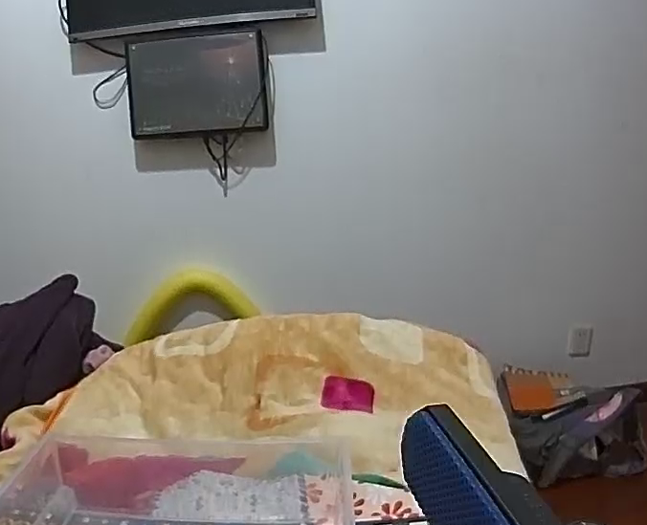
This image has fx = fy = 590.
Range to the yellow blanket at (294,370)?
0.97 meters.
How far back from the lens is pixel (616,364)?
1.93 meters.
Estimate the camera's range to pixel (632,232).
1.82 meters.
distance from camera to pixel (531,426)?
1.51 meters.
